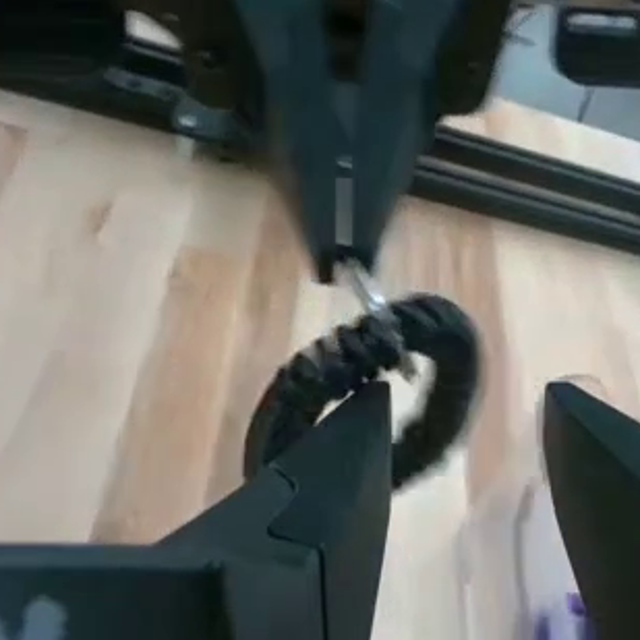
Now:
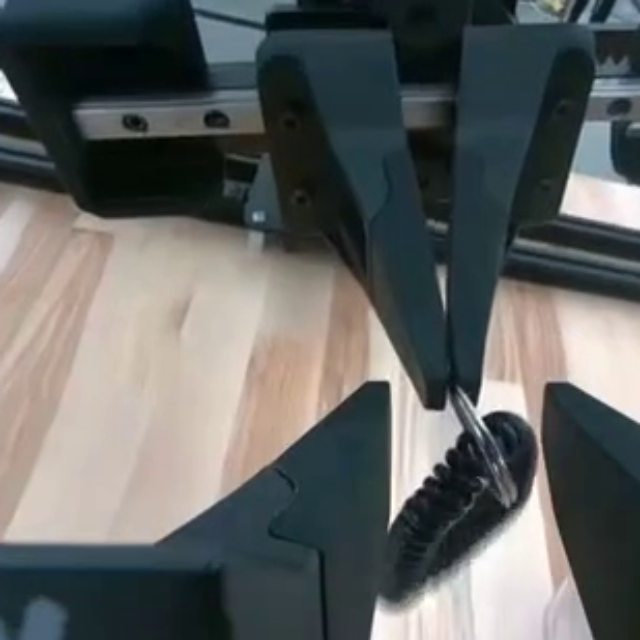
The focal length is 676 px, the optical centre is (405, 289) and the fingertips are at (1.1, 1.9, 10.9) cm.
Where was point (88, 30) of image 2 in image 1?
out of view
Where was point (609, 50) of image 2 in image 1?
out of view
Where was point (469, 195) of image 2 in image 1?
[380, 56]
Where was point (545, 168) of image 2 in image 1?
[473, 48]
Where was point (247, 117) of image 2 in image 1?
out of view
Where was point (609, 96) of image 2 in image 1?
out of view
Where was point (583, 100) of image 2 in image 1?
out of view
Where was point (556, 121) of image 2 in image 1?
out of view
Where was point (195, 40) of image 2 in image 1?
out of view
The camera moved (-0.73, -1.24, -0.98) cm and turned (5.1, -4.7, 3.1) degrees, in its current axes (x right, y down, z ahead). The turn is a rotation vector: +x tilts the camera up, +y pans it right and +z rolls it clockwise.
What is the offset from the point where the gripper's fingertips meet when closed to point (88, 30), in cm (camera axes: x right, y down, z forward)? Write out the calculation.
Match in image 1: out of view, so can't triangulate
Depth by eye ≈ 15.6 cm
Right of the camera = (x - centre x) * depth / focal length = (88 - 405) * 15.6 / 676 = -7.3 cm
Down from the camera = (y - centre y) * depth / focal length = (30 - 289) * 15.6 / 676 = -6.0 cm
From the fingertips = (right, down, depth) - fingertips = (-7.3, -6.0, 15.6) - (1.1, 1.9, 10.9) = (-8.4, -7.9, 4.7) cm
Between the fingers? no
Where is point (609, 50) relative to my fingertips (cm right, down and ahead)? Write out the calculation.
Match in image 1: out of view, so can't triangulate
Depth by eye ≈ 17.2 cm
Right of the camera = (x - centre x) * depth / focal length = (609 - 405) * 17.2 / 676 = 5.2 cm
Down from the camera = (y - centre y) * depth / focal length = (50 - 289) * 17.2 / 676 = -6.1 cm
From the fingertips = (right, down, depth) - fingertips = (5.2, -6.1, 17.2) - (1.1, 1.9, 10.9) = (4.1, -8.0, 6.3) cm
Between the fingers? no
